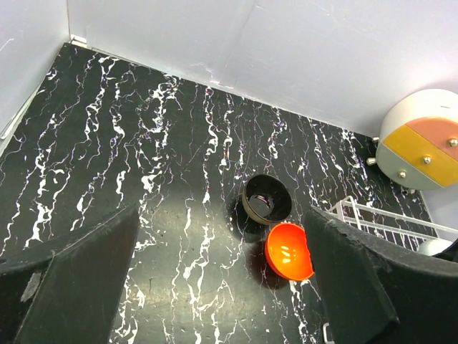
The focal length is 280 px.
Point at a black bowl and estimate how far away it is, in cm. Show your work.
Pixel: (266, 198)
Opposite edges: (253, 177), (278, 222)
Size in pixels = sqrt((278 - 253)**2 + (222 - 177)**2) = 51 px
Actual size ~ 10.8 cm
Distance from the camera = focal length * actual size / size in pixels = 280 * 10.8 / 51 = 59.3 cm
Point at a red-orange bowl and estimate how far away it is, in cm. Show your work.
Pixel: (287, 250)
Opposite edges: (281, 224), (293, 280)
Size in pixels = sqrt((293 - 281)**2 + (280 - 224)**2) = 57 px
Actual size ~ 10.7 cm
Distance from the camera = focal length * actual size / size in pixels = 280 * 10.7 / 57 = 52.6 cm
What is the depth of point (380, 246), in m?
0.09
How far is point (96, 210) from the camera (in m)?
0.50
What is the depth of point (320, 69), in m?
0.77
